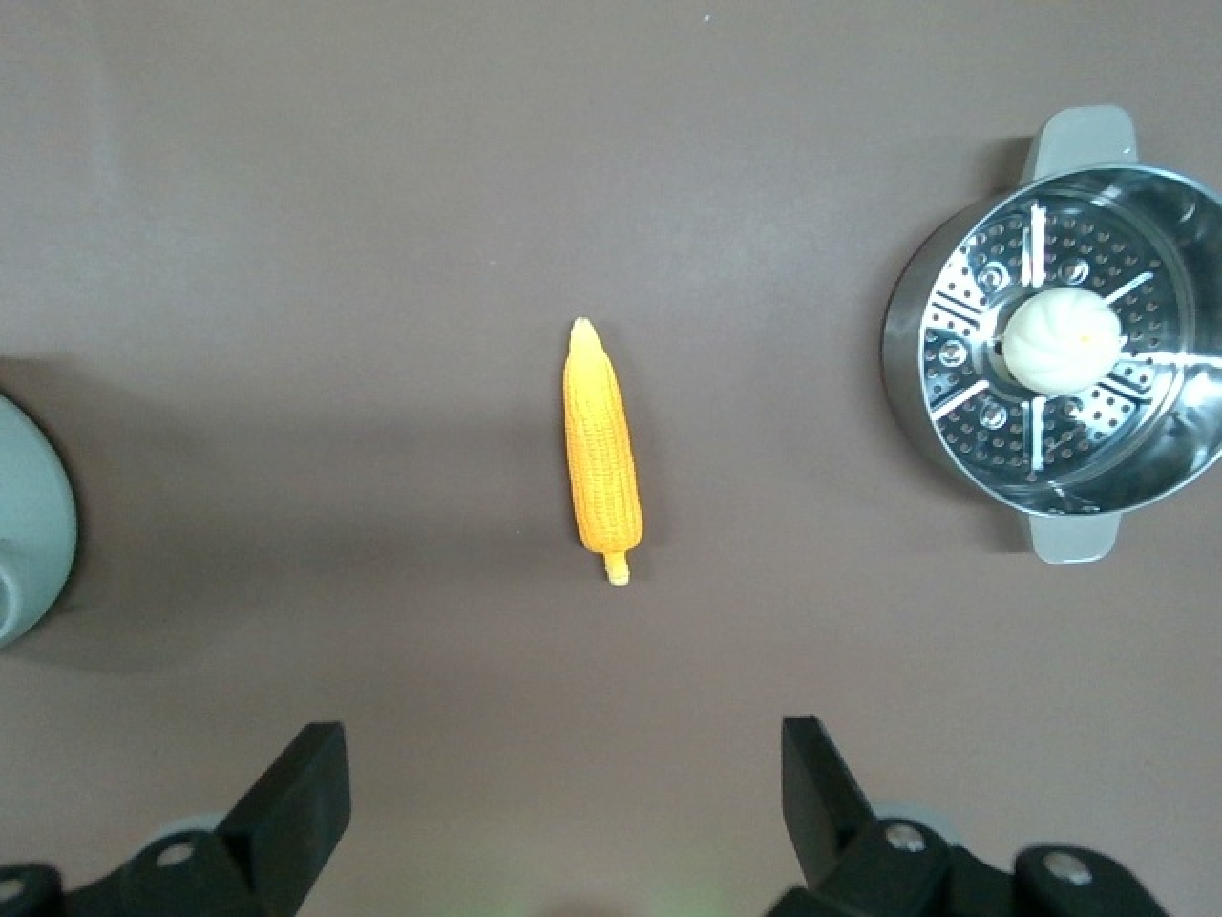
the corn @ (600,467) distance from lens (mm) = 556
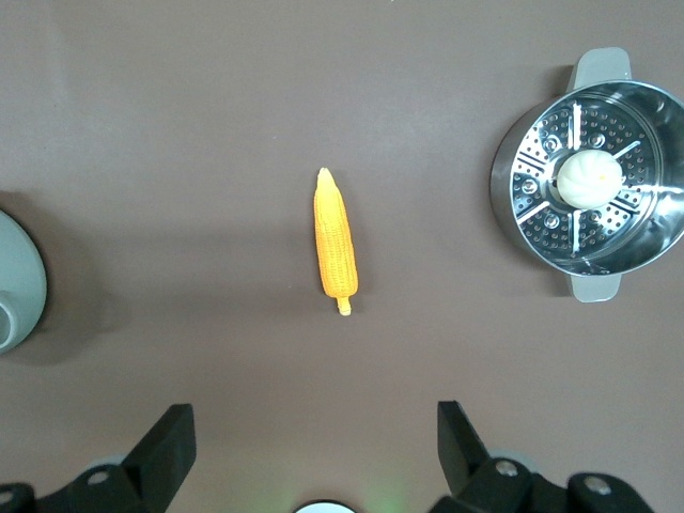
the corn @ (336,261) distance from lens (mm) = 566
